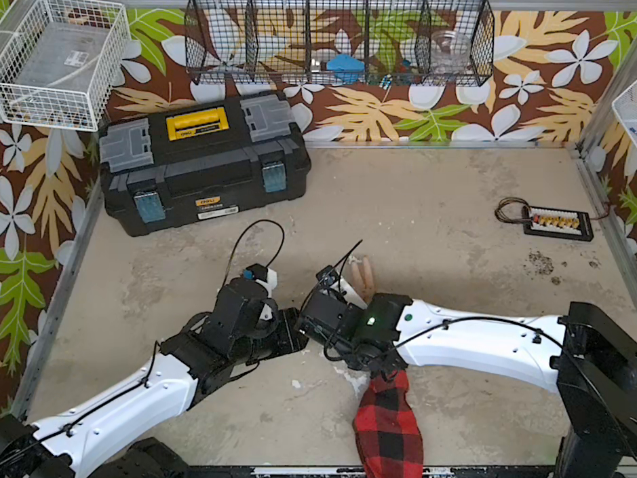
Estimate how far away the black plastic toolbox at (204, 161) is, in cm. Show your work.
Real span: about 24.1 cm
Edges: (192, 105), (215, 217)
Span in pixels = sqrt((215 - 192)^2 + (217 - 105)^2) = 114 px
Focal length: about 500 px
Distance = focal length * real span / span in pixels = 500 * 24.1 / 114 = 105.7 cm
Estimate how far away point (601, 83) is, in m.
1.132
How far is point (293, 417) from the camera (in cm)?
83.7
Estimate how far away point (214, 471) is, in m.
0.795
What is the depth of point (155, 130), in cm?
101.3
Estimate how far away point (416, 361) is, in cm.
57.6
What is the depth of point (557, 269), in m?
1.021
